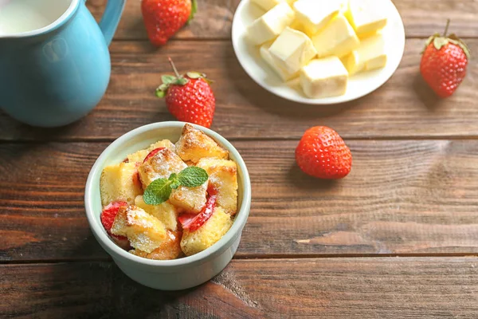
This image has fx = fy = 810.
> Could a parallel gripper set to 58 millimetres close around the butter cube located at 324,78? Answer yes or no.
yes
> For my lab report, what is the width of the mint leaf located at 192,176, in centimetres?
1 centimetre
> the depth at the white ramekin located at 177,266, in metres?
0.41 metres
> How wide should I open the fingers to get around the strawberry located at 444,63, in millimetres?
30 millimetres
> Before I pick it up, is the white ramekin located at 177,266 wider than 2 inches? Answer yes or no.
yes
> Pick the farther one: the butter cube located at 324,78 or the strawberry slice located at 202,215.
the butter cube
